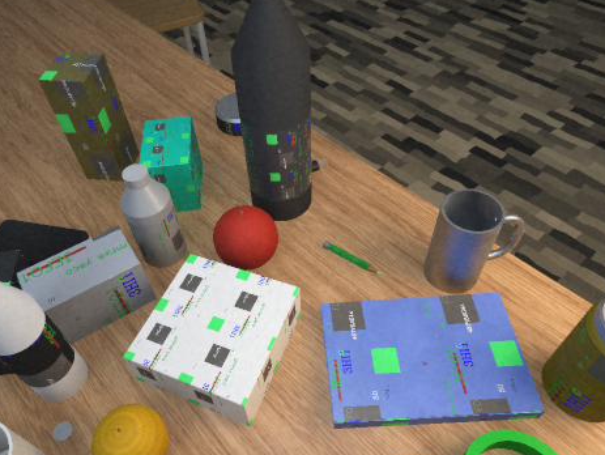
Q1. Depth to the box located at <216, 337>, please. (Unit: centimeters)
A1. 51 centimeters

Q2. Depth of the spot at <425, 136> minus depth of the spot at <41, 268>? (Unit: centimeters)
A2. 153 centimeters

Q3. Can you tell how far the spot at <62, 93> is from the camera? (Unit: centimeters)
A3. 64 centimeters

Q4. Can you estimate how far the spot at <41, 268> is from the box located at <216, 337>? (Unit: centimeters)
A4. 23 centimeters

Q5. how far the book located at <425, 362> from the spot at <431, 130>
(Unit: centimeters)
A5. 171 centimeters

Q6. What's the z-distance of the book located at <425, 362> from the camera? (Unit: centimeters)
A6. 53 centimeters

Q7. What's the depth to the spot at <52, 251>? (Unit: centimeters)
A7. 66 centimeters

